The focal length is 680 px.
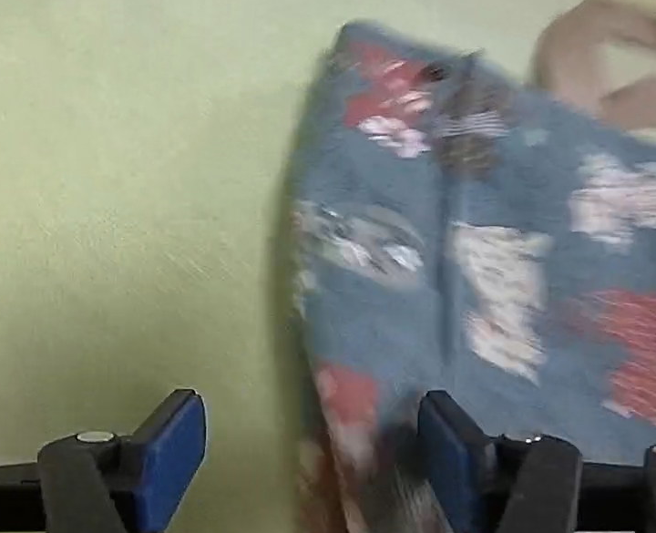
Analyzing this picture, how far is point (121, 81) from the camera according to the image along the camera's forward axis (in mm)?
251

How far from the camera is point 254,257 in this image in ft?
0.714

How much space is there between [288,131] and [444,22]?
0.369 ft

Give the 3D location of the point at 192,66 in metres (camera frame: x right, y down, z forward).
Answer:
(-0.054, -0.080, 0.261)

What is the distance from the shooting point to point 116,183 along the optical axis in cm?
22.5

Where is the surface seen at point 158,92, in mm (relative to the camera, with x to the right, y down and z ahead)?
(-65, -67, 251)

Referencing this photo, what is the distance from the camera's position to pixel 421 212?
0.630 feet

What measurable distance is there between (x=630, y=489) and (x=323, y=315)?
93 millimetres

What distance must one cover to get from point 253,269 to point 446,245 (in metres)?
0.063

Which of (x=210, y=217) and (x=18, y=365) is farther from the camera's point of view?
(x=210, y=217)

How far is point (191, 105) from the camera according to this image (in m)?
0.249

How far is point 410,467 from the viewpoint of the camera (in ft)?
0.494

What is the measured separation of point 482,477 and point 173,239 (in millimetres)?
143

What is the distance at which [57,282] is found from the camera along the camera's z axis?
0.665 feet

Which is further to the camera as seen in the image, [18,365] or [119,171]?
[119,171]

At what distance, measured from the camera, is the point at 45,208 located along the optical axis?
217 mm

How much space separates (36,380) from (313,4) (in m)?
0.203

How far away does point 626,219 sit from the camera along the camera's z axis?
0.213 meters

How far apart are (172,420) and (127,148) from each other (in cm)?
14.2

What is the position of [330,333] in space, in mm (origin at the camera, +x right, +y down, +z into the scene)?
(1, 16, 165)
